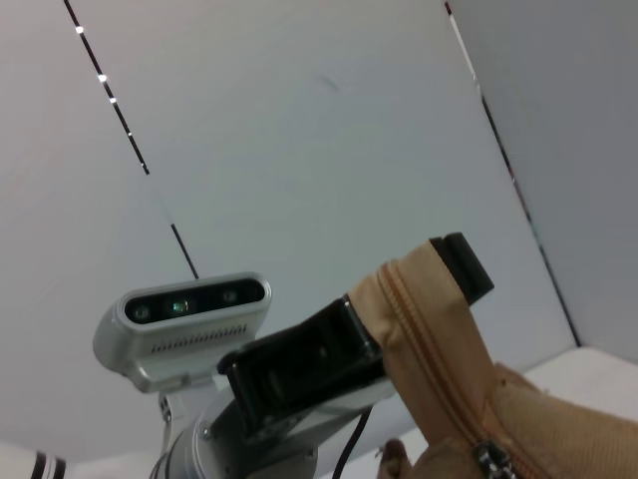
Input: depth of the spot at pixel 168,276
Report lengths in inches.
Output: 29.5 inches
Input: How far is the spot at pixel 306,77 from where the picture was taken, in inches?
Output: 29.0 inches
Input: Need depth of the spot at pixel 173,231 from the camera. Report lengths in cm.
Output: 74.1 centimetres
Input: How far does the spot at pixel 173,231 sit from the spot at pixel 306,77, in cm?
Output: 24.8 centimetres
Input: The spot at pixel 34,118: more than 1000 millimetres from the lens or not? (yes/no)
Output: no
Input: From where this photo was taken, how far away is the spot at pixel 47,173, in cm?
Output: 71.4 centimetres
